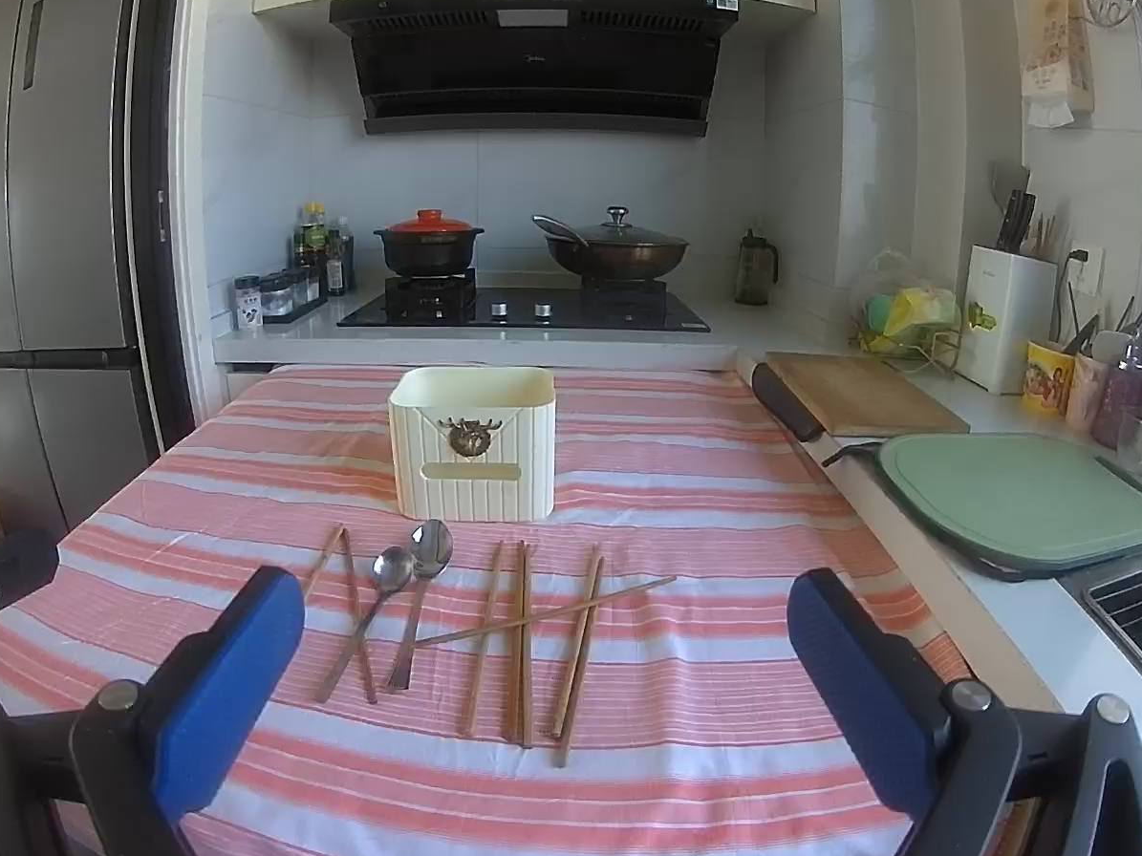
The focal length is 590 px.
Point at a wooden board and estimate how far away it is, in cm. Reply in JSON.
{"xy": [852, 395], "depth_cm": 73.0}
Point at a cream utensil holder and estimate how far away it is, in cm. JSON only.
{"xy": [470, 435], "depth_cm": 55.2}
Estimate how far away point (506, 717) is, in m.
0.349
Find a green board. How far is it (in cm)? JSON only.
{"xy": [1028, 503], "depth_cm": 44.3}
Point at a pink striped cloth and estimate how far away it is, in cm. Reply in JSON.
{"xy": [709, 827], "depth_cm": 25.8}
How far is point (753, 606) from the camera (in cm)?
45.6
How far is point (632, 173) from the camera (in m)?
1.492
